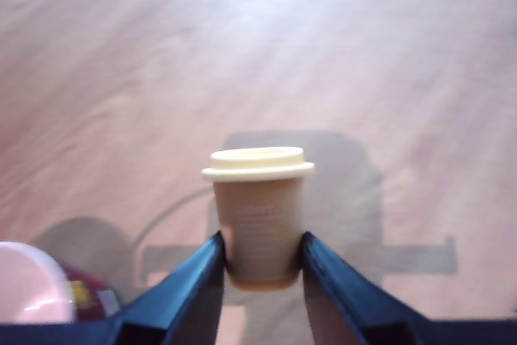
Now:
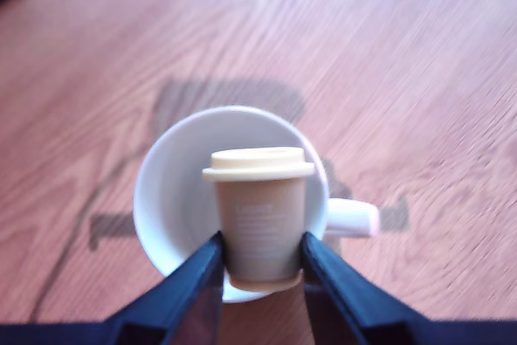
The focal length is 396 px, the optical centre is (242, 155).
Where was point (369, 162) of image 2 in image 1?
hidden
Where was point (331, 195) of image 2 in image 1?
hidden
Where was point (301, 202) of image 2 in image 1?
moved
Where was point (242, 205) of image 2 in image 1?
moved
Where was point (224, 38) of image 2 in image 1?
[77, 152]
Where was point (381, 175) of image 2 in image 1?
hidden
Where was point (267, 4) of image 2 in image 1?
[121, 118]
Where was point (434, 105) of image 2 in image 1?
hidden
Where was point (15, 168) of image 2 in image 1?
out of view
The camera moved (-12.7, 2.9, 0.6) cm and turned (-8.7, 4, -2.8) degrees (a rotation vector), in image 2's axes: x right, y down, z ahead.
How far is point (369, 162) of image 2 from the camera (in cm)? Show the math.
Same point in image 1: hidden, so can't triangulate
Depth by eye ~ 24.9 cm
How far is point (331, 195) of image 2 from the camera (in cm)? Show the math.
Same point in image 1: hidden, so can't triangulate
Depth by eye ~ 24.4 cm
